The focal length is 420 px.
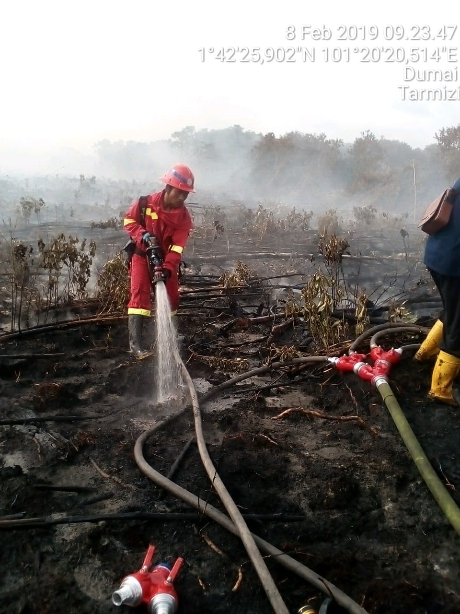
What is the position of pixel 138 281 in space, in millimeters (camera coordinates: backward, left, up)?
(-4375, 954, 268)

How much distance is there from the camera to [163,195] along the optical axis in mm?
4520

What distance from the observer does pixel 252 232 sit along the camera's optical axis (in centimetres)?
1296

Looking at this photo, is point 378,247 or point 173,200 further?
point 378,247

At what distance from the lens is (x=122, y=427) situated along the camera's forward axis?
10.7 ft

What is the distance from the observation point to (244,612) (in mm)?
1865

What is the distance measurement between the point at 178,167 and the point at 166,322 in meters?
1.63

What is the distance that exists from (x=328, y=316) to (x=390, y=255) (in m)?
6.27

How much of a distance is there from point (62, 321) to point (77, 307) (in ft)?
2.20

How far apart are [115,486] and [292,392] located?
6.09 feet

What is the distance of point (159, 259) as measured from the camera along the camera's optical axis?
4.19 metres

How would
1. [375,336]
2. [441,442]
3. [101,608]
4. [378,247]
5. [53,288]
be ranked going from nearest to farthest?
[101,608] → [441,442] → [375,336] → [53,288] → [378,247]

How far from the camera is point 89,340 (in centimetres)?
482

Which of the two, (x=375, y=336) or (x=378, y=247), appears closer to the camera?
(x=375, y=336)

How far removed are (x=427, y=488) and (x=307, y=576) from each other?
1113mm

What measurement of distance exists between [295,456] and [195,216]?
555 inches

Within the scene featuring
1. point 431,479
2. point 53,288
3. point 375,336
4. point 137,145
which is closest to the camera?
point 431,479

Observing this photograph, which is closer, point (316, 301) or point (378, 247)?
point (316, 301)

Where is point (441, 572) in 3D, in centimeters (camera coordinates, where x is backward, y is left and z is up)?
(-205, -104, -130)

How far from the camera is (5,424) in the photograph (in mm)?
3121

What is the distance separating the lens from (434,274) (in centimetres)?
329

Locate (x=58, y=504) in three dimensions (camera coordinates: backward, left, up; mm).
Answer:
(-2434, 996, -1149)

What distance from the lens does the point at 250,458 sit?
286 centimetres
